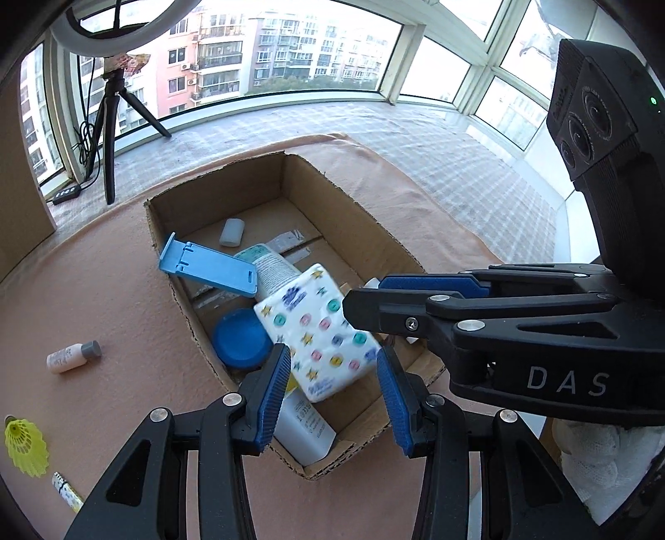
Q1. From pixel (x=232, y=277), how far is pixel (x=145, y=375)? (in cm)
A1. 11.8

Q2. For this image, determine the depth of pixel (x=145, y=375). (in cm)
A2. 16.2

Q3. What is the direct line distance between pixel (x=236, y=157) and pixel (x=298, y=340)? (in cm)
A3. 30.8

